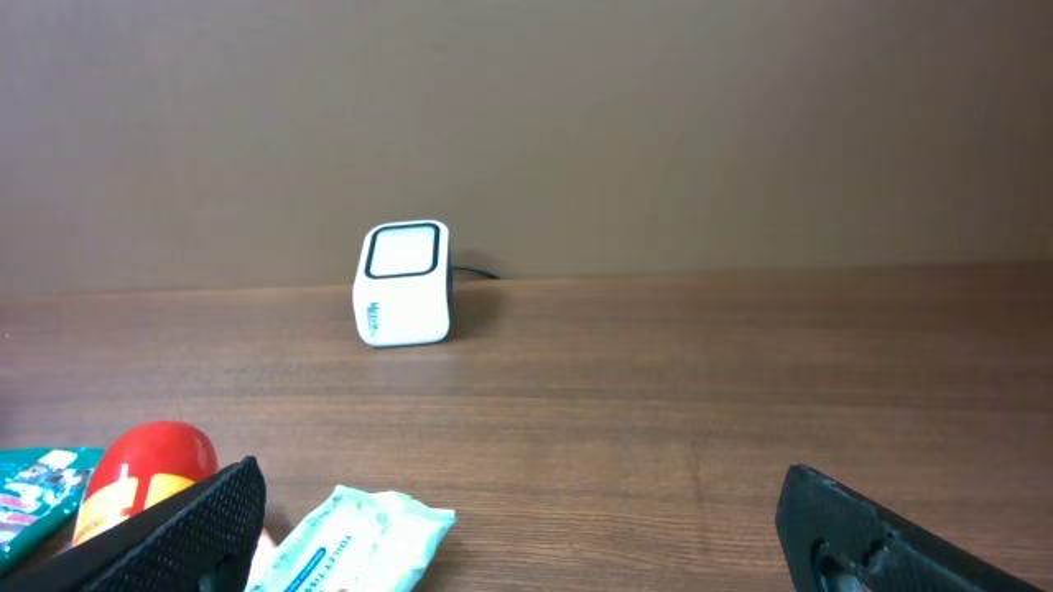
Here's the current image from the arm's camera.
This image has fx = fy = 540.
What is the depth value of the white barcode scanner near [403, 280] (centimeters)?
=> 50.8
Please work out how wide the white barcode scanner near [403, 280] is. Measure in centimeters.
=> 9.3
